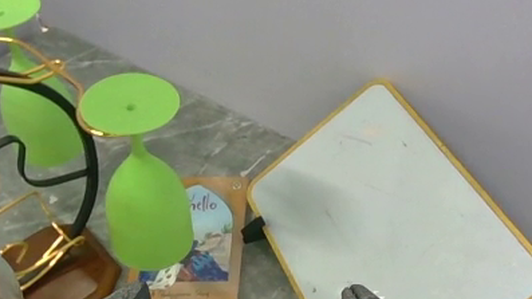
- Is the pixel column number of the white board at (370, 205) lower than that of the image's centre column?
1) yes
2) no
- 2
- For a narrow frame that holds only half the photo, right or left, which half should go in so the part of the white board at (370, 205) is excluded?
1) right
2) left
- 2
